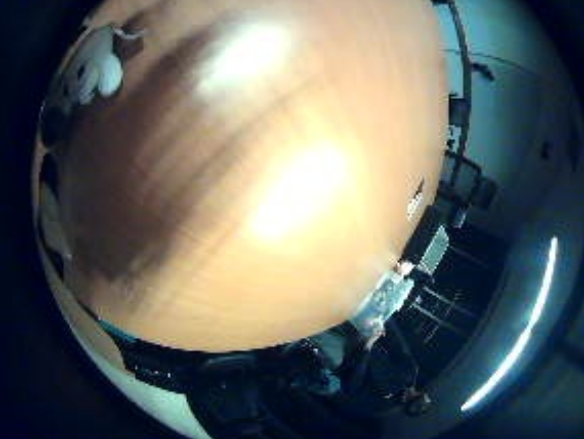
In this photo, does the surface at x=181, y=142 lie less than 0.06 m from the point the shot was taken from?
no
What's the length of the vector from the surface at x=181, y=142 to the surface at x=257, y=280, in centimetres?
about 17.3 cm
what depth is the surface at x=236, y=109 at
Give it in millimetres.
about 91 mm
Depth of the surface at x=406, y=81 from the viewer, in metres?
about 0.165 m
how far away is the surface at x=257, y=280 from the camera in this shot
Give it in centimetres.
about 19.8 cm
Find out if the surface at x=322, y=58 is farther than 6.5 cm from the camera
yes
